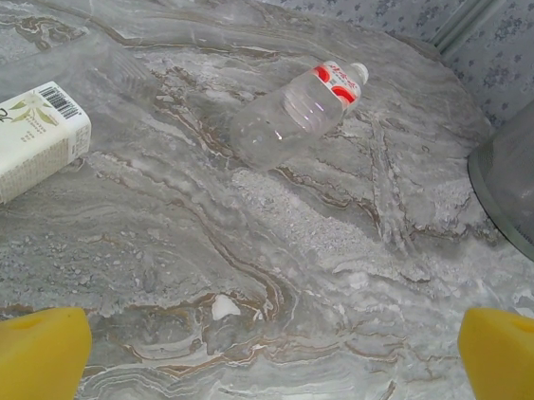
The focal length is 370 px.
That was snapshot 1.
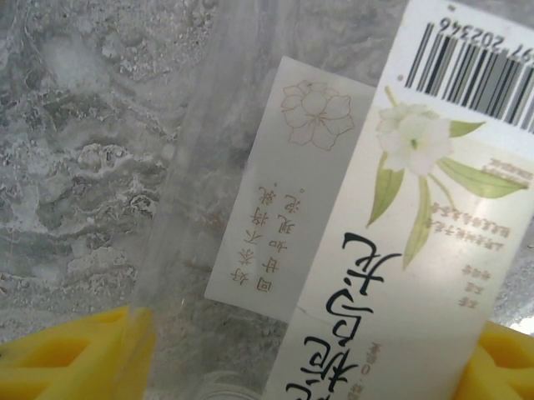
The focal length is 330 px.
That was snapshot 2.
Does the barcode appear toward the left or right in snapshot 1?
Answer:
left
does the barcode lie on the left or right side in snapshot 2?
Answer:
right
